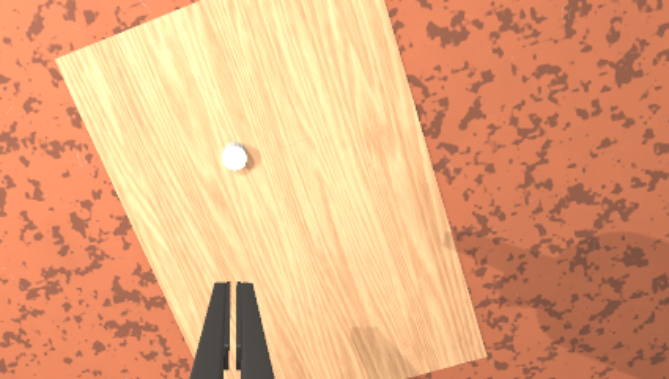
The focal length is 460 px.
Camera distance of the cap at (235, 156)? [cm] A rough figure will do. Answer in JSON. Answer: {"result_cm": 31}
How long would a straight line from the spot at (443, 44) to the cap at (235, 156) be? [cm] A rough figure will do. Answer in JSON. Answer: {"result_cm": 16}
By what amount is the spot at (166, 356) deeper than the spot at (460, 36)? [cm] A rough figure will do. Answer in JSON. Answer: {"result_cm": 5}
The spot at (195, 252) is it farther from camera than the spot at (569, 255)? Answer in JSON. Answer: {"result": false}
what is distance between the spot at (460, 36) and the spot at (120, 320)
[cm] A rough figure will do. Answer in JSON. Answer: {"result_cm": 33}
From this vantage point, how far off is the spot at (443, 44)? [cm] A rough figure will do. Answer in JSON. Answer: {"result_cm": 33}
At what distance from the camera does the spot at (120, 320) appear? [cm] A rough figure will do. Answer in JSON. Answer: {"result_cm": 36}
